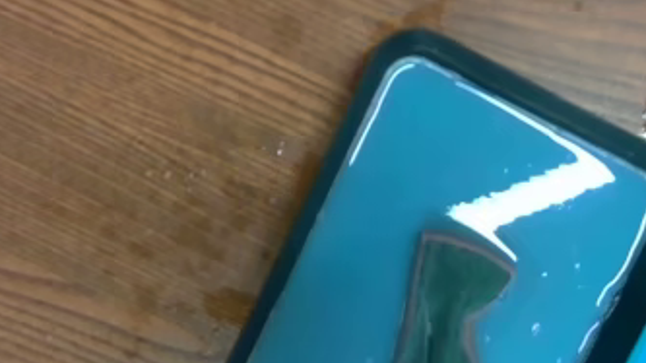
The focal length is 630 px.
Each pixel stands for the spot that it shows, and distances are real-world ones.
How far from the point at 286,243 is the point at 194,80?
102mm

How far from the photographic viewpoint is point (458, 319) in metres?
0.340

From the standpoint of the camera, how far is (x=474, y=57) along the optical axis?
34.0 cm

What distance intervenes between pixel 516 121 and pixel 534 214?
0.172ft

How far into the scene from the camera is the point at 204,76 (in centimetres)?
36.6

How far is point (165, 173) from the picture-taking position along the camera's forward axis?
36.7 centimetres

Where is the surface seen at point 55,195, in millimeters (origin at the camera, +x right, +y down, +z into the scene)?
(-144, 9, 375)

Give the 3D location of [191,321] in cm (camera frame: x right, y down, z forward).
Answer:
(-7.2, 7.9, 36.5)

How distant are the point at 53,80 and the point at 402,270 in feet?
0.710

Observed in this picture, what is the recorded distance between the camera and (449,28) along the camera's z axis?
35.0 cm

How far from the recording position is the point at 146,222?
36.8 cm

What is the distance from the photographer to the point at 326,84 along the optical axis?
35.8 cm

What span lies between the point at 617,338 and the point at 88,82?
0.324 metres

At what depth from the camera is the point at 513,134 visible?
339 millimetres

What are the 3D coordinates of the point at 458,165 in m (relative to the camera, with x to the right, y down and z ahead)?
(0.075, -0.009, 0.343)

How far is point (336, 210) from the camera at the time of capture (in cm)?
35.1

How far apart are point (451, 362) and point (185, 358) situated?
0.491ft

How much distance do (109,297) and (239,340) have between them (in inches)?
3.00
